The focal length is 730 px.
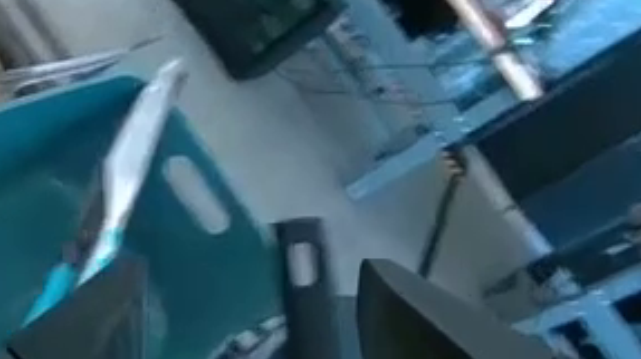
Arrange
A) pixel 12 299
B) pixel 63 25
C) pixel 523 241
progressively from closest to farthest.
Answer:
pixel 12 299
pixel 63 25
pixel 523 241

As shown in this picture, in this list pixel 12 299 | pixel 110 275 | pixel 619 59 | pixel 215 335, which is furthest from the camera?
pixel 619 59

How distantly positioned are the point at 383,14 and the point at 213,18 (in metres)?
0.712

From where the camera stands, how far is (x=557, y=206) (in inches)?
174.71

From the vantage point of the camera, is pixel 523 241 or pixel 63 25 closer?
pixel 63 25

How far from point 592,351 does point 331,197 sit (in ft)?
5.140

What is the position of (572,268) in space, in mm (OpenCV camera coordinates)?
(1228, 444, 3914)

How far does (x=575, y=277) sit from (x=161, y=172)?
12.244 ft

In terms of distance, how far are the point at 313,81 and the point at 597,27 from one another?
1383 mm

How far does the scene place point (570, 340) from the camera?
12.274 ft

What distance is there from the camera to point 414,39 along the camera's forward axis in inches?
134.97

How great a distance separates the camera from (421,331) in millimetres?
84

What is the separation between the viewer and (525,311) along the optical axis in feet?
12.784

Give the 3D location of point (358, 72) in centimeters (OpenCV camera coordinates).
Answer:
(16.5, -50.9, 352.3)

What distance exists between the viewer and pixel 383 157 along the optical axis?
3400 mm

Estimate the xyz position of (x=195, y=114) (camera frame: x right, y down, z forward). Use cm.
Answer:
(-43.8, -22.5, 248.7)

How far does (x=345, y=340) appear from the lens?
0.296m

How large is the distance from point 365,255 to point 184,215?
2.686 meters

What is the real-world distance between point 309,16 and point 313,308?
2.579 meters

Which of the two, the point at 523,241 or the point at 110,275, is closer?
the point at 110,275

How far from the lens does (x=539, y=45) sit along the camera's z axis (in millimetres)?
3344

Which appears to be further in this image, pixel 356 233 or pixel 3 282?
pixel 356 233

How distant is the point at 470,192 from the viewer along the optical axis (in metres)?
4.898
